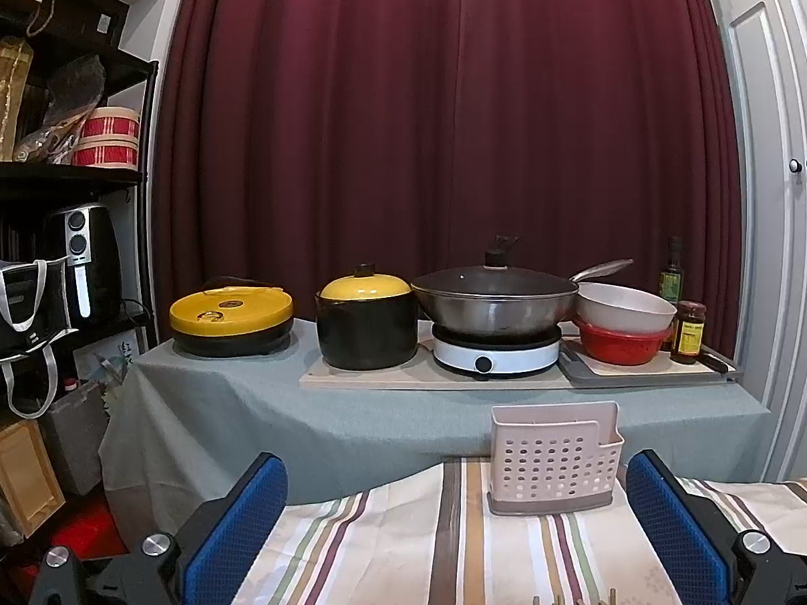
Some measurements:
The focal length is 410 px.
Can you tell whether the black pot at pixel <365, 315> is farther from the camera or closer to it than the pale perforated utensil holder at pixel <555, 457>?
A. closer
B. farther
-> B.
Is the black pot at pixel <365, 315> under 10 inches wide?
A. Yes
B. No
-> A.
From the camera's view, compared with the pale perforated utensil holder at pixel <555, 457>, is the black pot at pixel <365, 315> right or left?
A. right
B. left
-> B.
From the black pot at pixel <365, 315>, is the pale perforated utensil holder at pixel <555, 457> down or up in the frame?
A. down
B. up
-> A.
